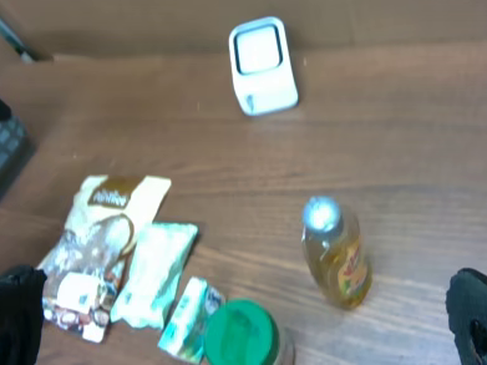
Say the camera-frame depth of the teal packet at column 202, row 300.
Roughly 423 millimetres.
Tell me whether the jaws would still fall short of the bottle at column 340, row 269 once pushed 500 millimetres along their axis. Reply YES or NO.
NO.
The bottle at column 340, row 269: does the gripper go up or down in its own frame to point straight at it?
Down.
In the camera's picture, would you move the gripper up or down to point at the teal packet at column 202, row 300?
Down.
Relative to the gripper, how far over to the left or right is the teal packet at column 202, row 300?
Left: 57 millimetres.
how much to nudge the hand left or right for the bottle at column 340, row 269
Right: 71 millimetres.
